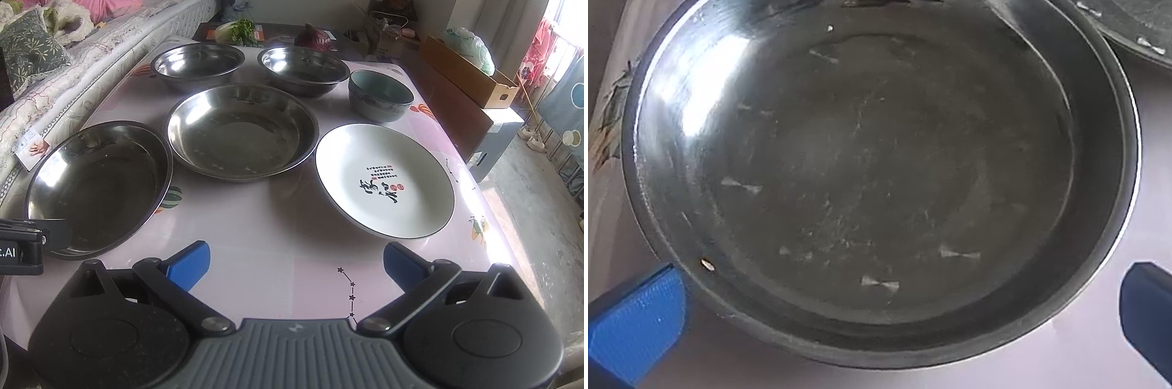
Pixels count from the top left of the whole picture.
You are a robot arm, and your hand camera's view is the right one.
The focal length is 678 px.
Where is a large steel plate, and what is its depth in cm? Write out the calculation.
Position in the image: (878, 145)
Endpoints: (622, 125), (1136, 175)
Apparent span = sqrt((1136 - 622)^2 + (175 - 125)^2) = 516 px
Actual span: about 19.6 cm
Distance = focal length * actual span / apparent span = 678 * 19.6 / 516 = 25.8 cm
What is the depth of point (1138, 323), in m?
0.12
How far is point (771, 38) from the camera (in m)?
0.30
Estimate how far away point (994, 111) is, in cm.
29.5
